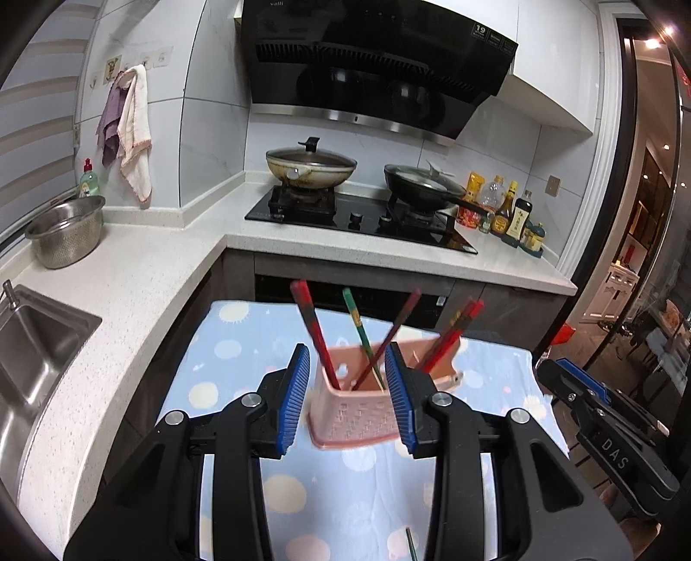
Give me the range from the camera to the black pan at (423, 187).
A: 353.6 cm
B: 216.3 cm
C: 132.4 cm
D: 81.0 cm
D
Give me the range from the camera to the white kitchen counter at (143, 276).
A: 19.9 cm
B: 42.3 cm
B
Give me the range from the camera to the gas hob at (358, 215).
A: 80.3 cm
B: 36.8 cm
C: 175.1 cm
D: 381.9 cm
A
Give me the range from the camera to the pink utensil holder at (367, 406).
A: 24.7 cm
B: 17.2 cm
A
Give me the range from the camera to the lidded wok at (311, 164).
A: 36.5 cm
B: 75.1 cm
B
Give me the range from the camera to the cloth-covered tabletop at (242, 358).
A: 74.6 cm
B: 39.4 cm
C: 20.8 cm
B
